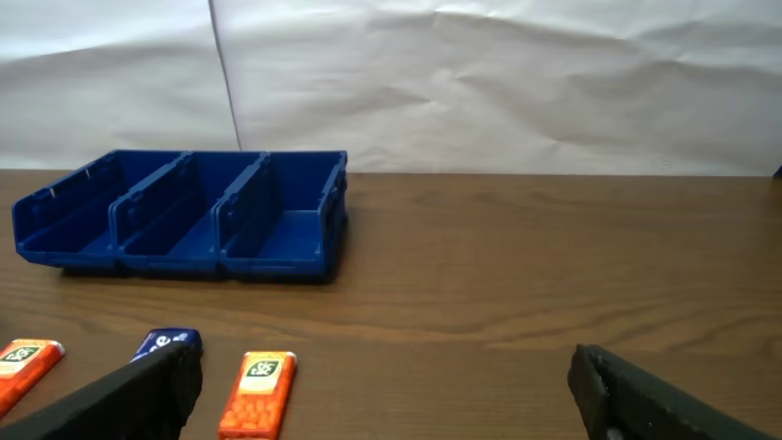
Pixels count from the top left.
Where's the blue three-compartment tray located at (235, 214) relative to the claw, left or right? left
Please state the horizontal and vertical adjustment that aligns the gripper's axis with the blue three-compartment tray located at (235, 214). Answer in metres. left 0.152 meters, down 0.099 meters
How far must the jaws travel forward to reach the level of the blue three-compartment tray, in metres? 0.264 meters
